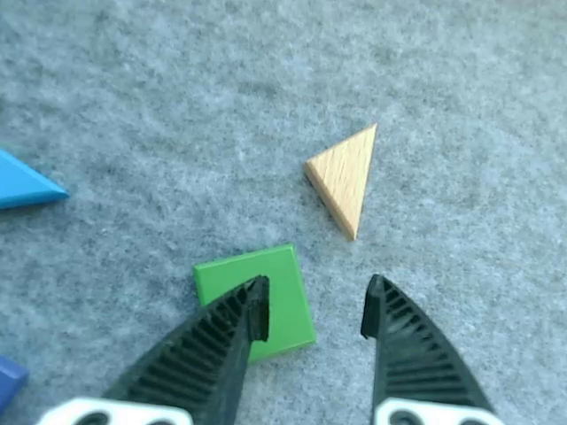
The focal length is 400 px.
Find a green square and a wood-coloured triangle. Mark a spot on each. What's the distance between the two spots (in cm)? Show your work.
Green square: pixel (285, 302), depth ≈ 13.7 cm
Wood-coloured triangle: pixel (345, 177), depth ≈ 15.0 cm
Difference in the image plane ≈ 4.9 cm
Depth difference = 15.0 - 13.7 = 1.3 cm
Total distance = √(difference in the image plane² + depth difference²) = √(4.9² + 1.3²) = 5.1 cm
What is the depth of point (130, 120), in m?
0.15
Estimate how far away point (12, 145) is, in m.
0.14
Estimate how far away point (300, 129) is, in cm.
16.0
